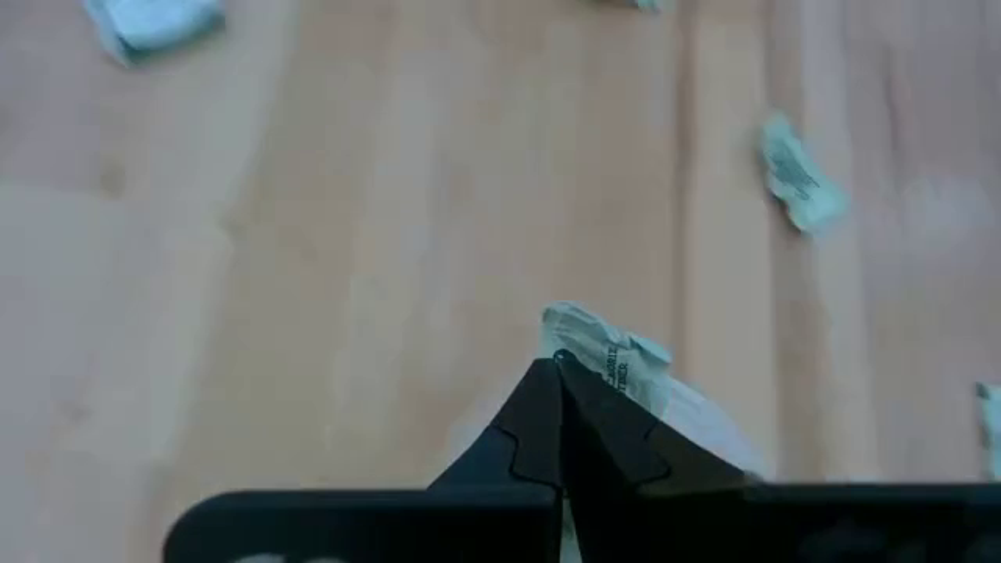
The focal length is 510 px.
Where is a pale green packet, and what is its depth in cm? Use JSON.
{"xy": [815, 200], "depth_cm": 24.6}
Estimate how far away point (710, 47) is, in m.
0.263
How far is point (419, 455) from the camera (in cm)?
19.4
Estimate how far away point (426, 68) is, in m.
0.237
